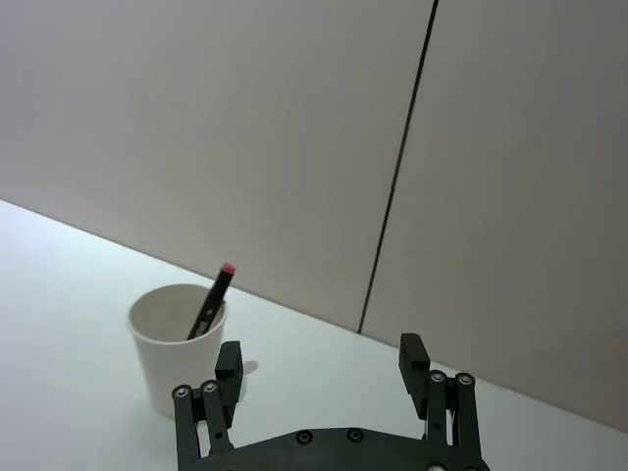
I need to know: is the spot at (492,408) over 800 millimetres from the camera? Yes or no?
no
Which one is more in the foreground, the spot at (453,352) or the cup seen at (171,359)?
the cup seen at (171,359)
Distance from the spot at (492,408) to the red cap seen at (228,268) (millimetres)?
approximately 339 millimetres
what depth is the red cap seen at (228,268) at
(Unit: millimetres)
approximately 367 millimetres
What is the distance between the camera and the spot at (607,165) (millimetres)?
approximately 335 millimetres
What's the depth of the spot at (585,154) in this frame (millimetres)?
approximately 339 millimetres
From the cup seen at (171,359), how far is the spot at (607,165) (millimetres)?
approximately 417 millimetres
need distance the spot at (453,352) to the spot at (136,266)
(Unit: millimetres)
approximately 470 millimetres
